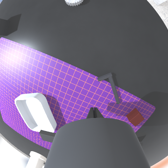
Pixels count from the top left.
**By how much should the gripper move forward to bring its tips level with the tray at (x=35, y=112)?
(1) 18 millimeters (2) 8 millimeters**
1

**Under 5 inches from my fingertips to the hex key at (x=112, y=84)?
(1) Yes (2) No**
1

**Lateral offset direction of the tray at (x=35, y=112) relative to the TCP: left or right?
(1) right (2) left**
2

